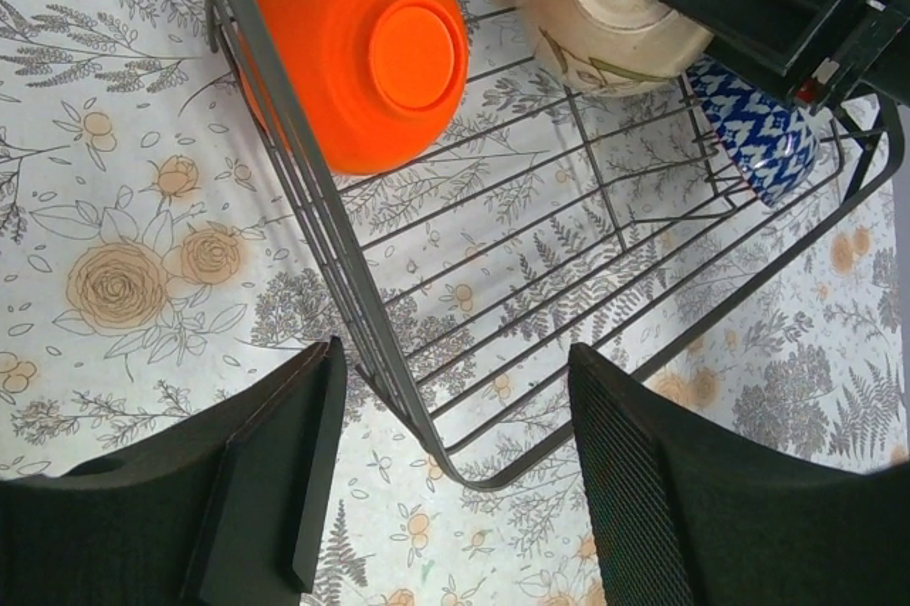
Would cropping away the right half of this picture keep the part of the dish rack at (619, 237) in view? no
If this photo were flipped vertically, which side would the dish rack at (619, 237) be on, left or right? right
